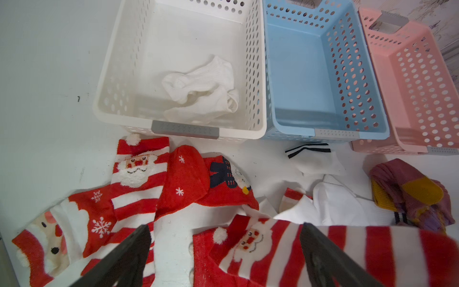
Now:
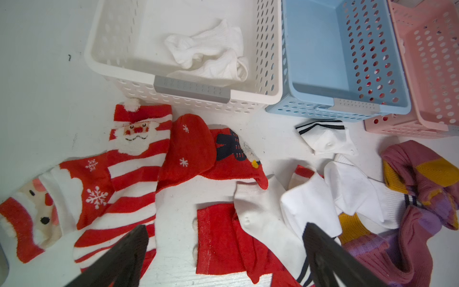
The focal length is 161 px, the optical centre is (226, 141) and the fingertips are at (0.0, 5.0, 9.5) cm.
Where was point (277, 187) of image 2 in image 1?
[268, 209]
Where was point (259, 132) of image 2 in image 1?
[250, 157]
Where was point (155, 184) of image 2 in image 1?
[153, 215]
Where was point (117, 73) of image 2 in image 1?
[119, 120]
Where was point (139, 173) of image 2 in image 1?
[139, 204]
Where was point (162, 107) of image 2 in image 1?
[160, 139]
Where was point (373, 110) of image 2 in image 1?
[352, 137]
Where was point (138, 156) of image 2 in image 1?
[138, 188]
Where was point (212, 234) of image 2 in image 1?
[207, 258]
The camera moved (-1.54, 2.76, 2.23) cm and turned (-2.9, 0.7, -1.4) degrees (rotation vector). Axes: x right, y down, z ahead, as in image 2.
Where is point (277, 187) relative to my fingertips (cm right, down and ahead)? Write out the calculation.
Match in image 1: (268, 209)
Lens distortion: small, but non-square pixels can throw off triangulation
Depth by eye ~ 24.7 cm
Right of the camera ~ 7.8 cm
Down from the camera ~ 6.6 cm
Offset = (right, down, depth) - fingertips = (7.8, 6.6, 24.7) - (0.0, 5.0, 9.5) = (7.8, 1.6, 15.2) cm
If I closed now, would that point be between the fingertips? no
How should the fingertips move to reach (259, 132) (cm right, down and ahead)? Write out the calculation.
Match in image 1: (250, 157)
Lens distortion: small, but non-square pixels can throw off triangulation
Depth by eye ~ 26.7 cm
Right of the camera ~ 5.4 cm
Down from the camera ~ -1.3 cm
Offset = (right, down, depth) - fingertips = (5.4, -1.3, 26.7) - (0.0, 5.0, 9.5) = (5.4, -6.3, 17.2) cm
If I closed now, would that point be between the fingertips? no
